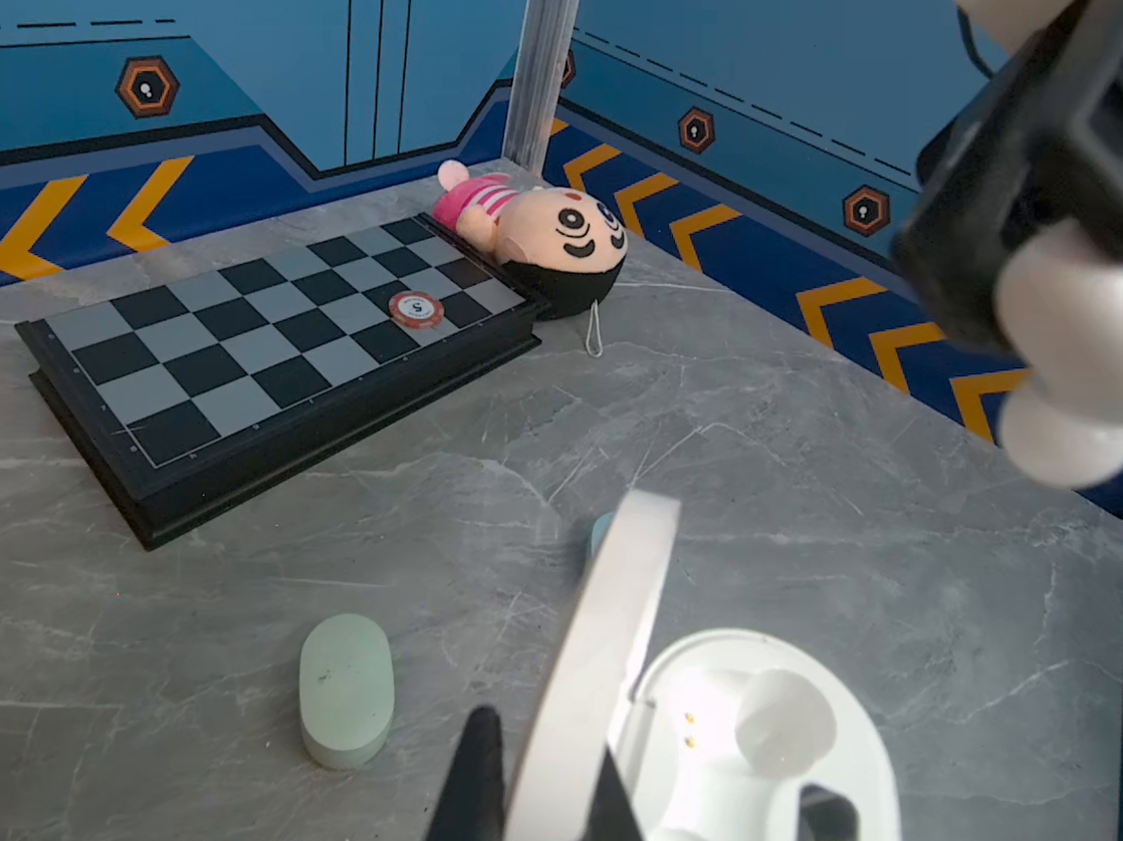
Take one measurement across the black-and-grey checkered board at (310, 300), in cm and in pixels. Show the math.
True span ≈ 27.7 cm
Edges: (98, 395), (444, 241)
Apparent span = sqrt((444 - 98)^2 + (395 - 241)^2) = 379 px
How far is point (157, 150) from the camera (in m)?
0.55
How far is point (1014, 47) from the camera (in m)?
0.14
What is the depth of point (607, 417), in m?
0.51
